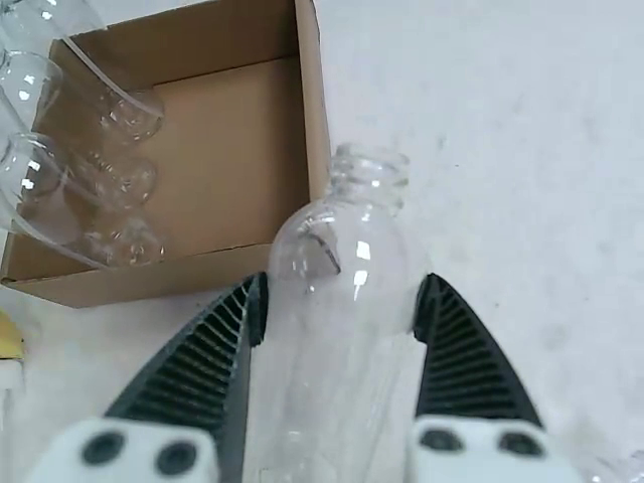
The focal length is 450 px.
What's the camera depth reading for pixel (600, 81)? I'd estimate 255 millimetres.
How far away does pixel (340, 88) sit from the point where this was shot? It's about 294 millimetres away.
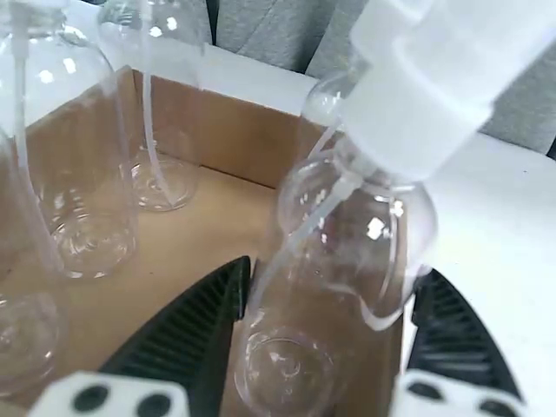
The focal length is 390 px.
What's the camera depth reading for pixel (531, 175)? I'd estimate 265 millimetres.
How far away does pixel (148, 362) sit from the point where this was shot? It's about 80 millimetres away.
